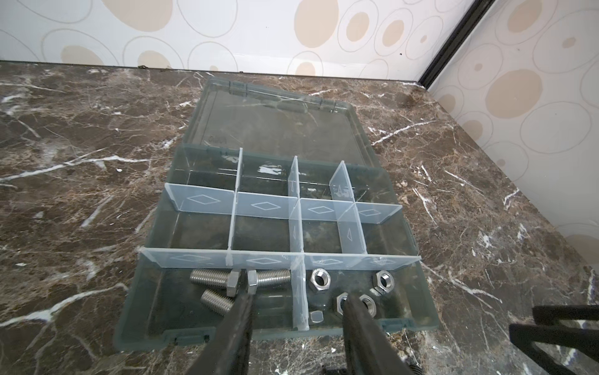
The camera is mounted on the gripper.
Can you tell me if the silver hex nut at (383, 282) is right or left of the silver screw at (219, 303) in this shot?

Right.

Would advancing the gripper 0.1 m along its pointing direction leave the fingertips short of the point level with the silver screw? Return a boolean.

False

